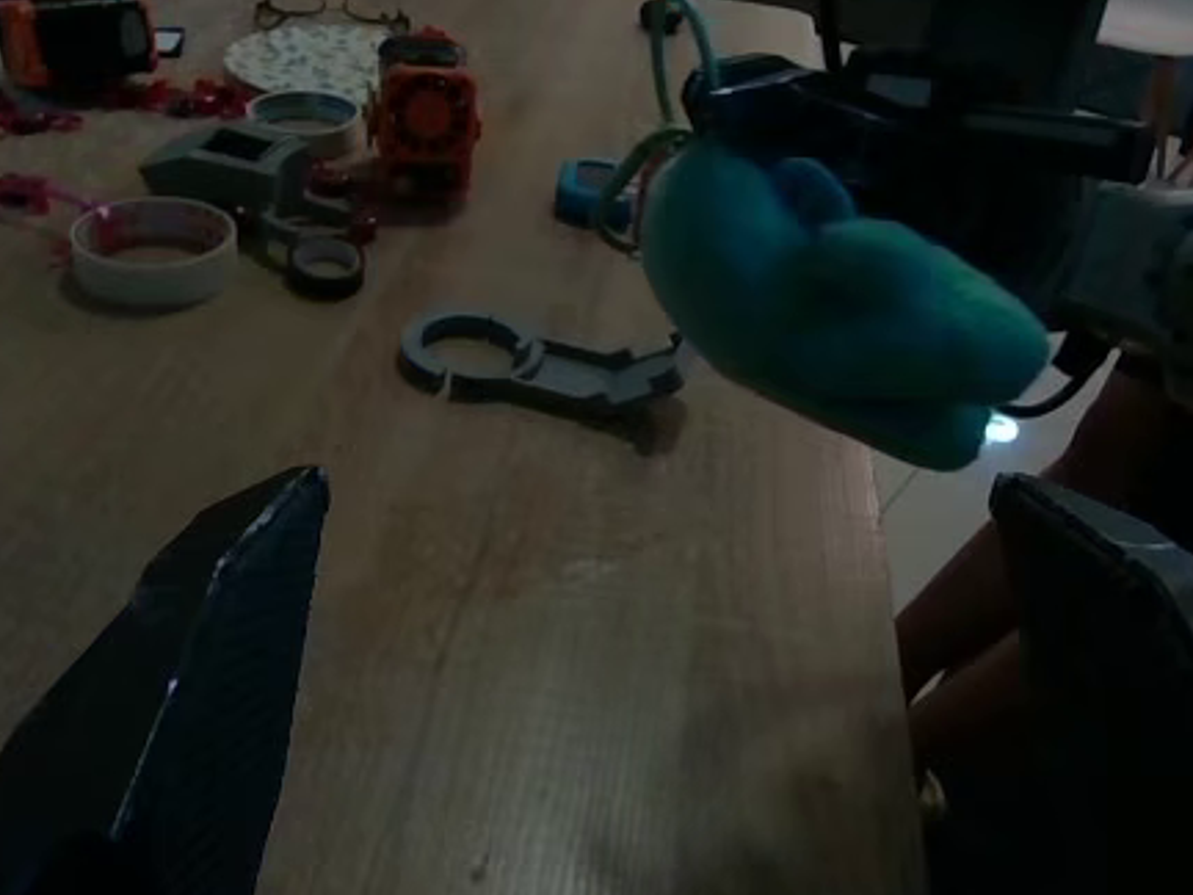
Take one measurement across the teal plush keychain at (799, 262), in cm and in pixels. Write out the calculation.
Physical size ≈ 4.5 cm
Edge pixels: (718, 369), (849, 198)
Size in the image = sqrt((849 - 718)^2 + (369 - 198)^2) = 215 px
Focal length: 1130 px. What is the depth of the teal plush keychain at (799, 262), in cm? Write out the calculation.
Depth = focal length * physical size / size in the image = 1130 * 4.5 / 215 = 23.7 cm
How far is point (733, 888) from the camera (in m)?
0.31
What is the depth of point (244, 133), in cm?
63.1
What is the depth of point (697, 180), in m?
0.23
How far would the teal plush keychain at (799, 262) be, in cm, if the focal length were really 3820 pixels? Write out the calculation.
Depth = focal length * physical size / size in the image = 3820 * 4.5 / 215 = 80.0 cm
